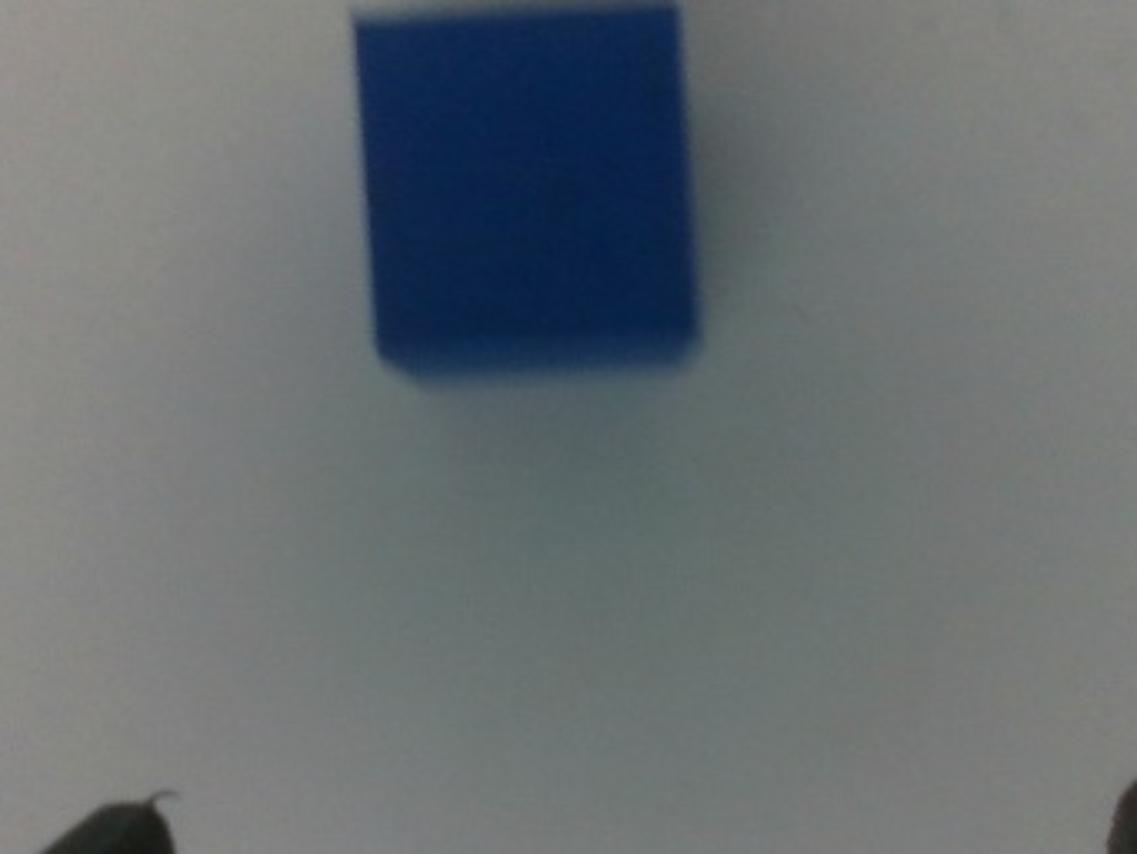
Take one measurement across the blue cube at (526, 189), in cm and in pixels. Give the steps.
Real size ≈ 4.9 cm
Opposite edges: (364, 201), (687, 179)
Size in the image = √((687 - 364)² + (201 - 179)²) = 324 px
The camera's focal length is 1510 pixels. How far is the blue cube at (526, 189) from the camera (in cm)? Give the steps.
Distance from the camera = focal length × real size / size in the image = 1510 × 4.9 / 324 = 22.8 cm
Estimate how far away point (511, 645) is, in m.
0.281
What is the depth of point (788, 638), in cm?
28.0
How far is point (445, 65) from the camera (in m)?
0.227
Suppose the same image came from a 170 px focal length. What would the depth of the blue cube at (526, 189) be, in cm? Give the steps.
Distance from the camera = focal length × real size / size in the image = 170 × 4.9 / 324 = 2.6 cm
